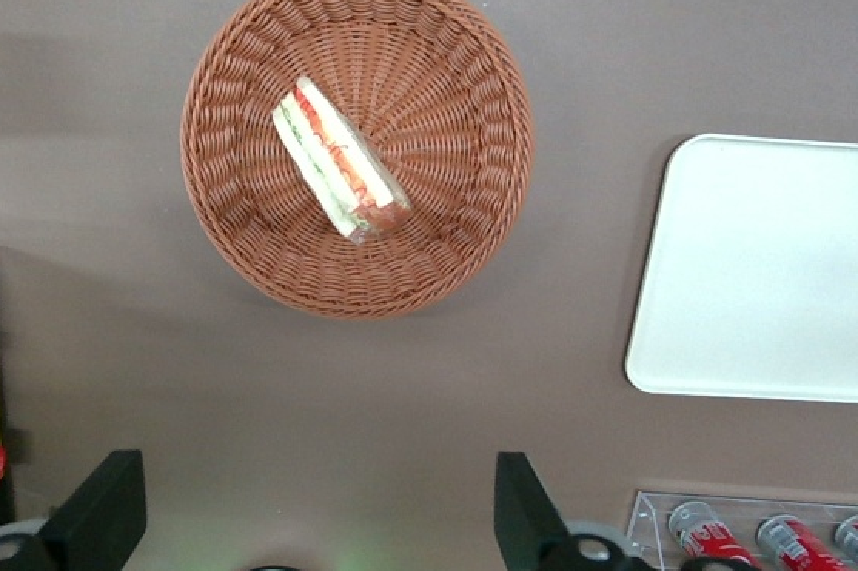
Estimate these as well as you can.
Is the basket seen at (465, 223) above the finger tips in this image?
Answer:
yes
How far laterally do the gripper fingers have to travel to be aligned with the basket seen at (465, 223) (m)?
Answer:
right 0.102 m
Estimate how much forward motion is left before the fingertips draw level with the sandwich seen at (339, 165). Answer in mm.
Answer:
310 mm
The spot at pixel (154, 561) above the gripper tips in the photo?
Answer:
no
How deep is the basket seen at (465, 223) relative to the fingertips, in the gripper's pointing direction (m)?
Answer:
0.390 m
